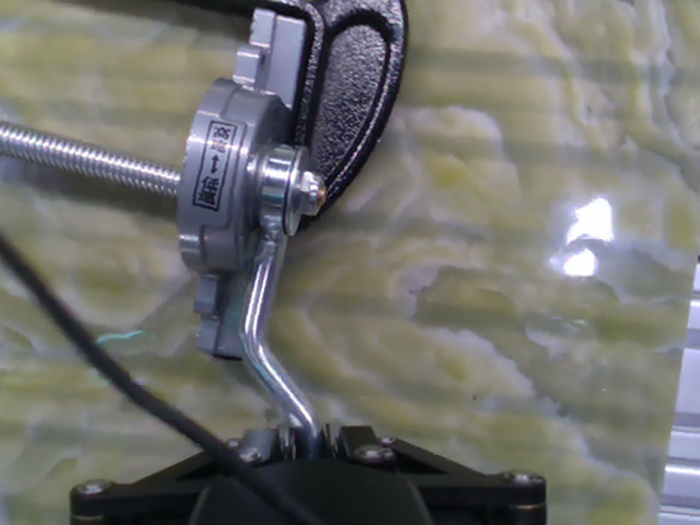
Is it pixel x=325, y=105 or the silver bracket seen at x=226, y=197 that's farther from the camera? The farther one is pixel x=325, y=105.
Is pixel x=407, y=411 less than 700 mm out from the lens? yes
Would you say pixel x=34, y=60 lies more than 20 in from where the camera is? no
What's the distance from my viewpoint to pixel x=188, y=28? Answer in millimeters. Roughly 310 mm.
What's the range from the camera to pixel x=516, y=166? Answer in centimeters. The camera is 31.1 cm from pixel x=516, y=166.
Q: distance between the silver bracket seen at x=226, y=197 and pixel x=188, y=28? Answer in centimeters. 12.3 cm
